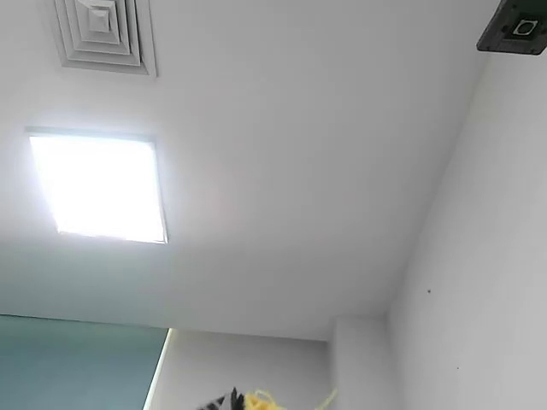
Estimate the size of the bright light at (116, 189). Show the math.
True size: about 34.3 cm
Endpoints: (42, 186), (158, 191)
Apparent size = sqrt((158 - 42)^2 + (191 - 186)^2) = 116 px
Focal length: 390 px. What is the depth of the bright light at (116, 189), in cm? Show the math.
Distance from the camera = focal length * true size / apparent size = 390 * 34.3 / 116 = 115.3 cm
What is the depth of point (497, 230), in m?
0.745
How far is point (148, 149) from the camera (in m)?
1.027
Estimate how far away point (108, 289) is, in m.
1.387
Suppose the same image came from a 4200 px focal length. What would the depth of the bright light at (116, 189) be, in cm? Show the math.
Distance from the camera = focal length * true size / apparent size = 4200 * 34.3 / 116 = 1241.9 cm
